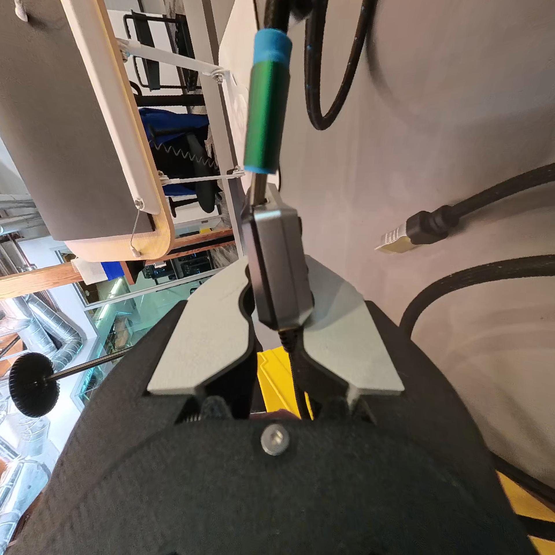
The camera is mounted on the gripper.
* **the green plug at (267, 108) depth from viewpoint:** 0.061 m
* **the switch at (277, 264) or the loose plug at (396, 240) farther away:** the loose plug
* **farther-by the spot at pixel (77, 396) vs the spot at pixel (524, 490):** 2.593 m
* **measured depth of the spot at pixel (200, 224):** 4.361 m
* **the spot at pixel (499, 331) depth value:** 0.134 m
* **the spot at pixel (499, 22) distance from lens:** 0.100 m
